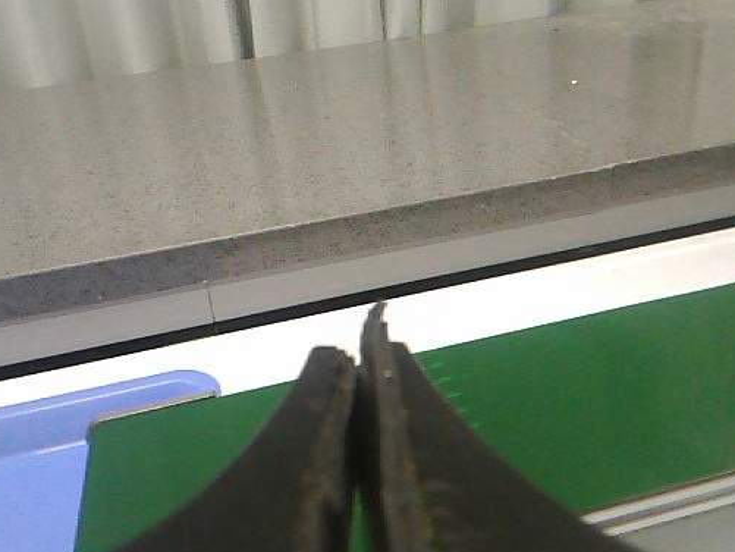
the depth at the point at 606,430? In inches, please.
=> 16.2 in
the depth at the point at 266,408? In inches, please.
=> 17.8 in
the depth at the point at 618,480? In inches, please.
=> 15.1 in
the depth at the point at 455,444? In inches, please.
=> 3.3 in
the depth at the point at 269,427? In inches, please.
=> 3.6 in
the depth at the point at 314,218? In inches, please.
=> 24.3 in
